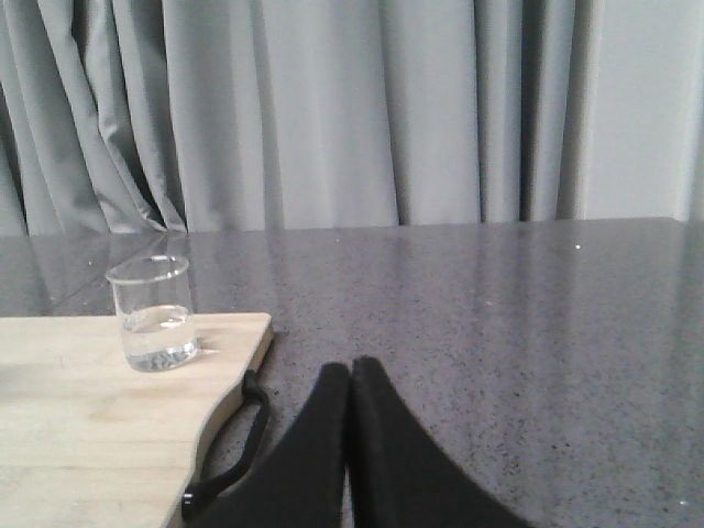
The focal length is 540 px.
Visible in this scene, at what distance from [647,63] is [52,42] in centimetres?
72.7

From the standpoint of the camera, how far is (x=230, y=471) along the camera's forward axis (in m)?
0.254

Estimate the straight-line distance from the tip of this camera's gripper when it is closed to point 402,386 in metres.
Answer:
0.230

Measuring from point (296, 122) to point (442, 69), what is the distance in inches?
7.88

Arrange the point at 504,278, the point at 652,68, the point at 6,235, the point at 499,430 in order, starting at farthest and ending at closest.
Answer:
the point at 6,235, the point at 652,68, the point at 504,278, the point at 499,430

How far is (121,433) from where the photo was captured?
276 millimetres

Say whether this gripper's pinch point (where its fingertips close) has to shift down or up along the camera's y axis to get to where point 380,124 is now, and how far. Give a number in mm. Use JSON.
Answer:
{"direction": "up", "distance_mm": 197}

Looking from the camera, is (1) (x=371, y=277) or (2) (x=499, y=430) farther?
(1) (x=371, y=277)

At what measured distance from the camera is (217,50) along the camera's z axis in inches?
27.45

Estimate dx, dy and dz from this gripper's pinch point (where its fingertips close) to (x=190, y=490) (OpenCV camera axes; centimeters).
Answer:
(-7.3, 7.2, 12.0)

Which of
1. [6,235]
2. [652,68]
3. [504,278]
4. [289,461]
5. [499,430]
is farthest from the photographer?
[6,235]

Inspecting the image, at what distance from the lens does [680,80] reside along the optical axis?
66.2 cm

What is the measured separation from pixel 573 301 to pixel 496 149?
0.291m

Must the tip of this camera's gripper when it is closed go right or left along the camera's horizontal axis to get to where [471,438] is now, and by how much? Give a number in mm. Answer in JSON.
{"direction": "right", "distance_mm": 60}

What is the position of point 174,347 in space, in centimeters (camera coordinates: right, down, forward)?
(-11.3, 5.9, 33.6)

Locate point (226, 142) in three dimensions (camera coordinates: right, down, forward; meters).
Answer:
(-0.176, -0.149, 0.728)

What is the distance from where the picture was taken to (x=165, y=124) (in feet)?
2.341

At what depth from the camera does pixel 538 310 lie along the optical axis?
1.465 ft

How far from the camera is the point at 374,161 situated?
2.311ft

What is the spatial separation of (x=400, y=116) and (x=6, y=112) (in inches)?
20.88

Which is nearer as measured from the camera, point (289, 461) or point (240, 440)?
point (289, 461)

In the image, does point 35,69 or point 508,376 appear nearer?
point 508,376

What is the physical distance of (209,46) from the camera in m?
0.689

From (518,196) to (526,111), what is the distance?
0.110m

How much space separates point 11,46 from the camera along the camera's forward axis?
2.226 ft

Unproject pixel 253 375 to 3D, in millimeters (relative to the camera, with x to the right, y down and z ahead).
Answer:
(-64, 77, 336)

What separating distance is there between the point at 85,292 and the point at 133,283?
25.1cm
